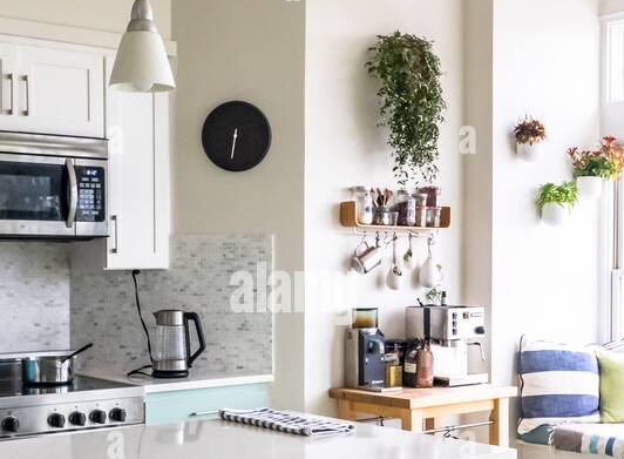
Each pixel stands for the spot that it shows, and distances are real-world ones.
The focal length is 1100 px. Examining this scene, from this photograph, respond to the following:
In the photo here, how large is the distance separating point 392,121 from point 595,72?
145 cm

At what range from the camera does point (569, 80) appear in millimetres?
5710

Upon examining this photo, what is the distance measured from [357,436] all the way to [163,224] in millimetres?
2028

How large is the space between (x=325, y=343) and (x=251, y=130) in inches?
37.9

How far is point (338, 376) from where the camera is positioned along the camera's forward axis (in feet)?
15.8

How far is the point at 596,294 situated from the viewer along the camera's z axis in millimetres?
5804

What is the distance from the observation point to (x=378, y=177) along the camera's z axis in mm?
5024

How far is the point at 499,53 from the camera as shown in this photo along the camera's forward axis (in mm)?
5362

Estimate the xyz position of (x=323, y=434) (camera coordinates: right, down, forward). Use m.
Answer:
(0.03, 0.56, 2.95)

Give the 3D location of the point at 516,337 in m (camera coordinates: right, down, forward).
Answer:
(1.00, 0.53, 5.39)

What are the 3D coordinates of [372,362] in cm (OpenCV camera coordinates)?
(26, 57, 475)

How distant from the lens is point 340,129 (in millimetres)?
4886

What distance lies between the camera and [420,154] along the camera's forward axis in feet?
16.5

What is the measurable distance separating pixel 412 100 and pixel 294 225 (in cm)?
78

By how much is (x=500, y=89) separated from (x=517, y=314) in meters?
1.08

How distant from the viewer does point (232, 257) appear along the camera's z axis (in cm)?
477

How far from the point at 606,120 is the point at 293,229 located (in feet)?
6.69

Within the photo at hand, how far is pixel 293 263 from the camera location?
4.71 metres
